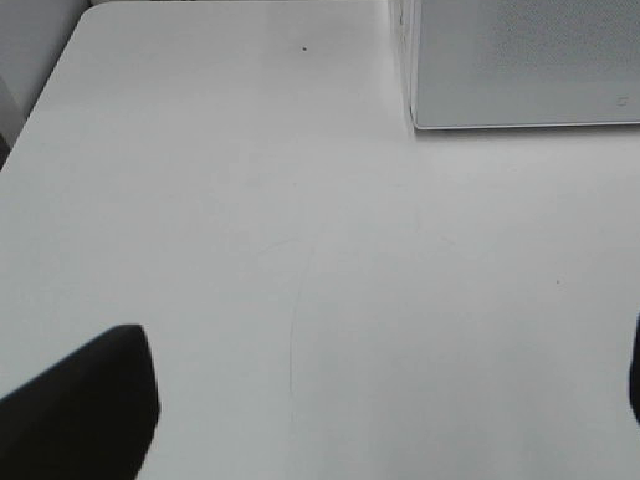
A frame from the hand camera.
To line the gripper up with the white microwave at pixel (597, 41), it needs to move 0.160 m right.
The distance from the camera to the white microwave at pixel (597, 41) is 0.471 m.
